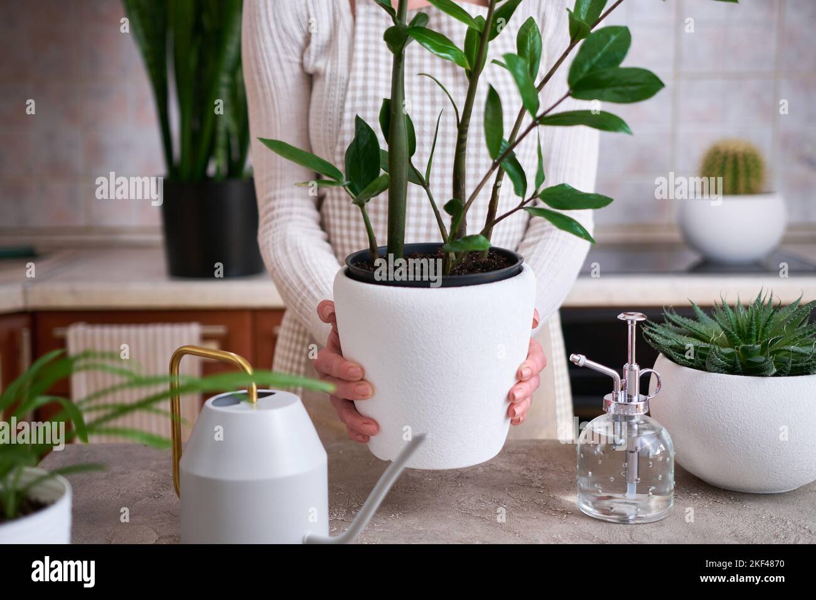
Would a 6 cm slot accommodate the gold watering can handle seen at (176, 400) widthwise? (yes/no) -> No.
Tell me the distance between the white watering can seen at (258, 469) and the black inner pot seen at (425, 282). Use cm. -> 20.1
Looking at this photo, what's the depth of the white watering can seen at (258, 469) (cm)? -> 102.4
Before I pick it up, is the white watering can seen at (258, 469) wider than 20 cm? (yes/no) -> No.
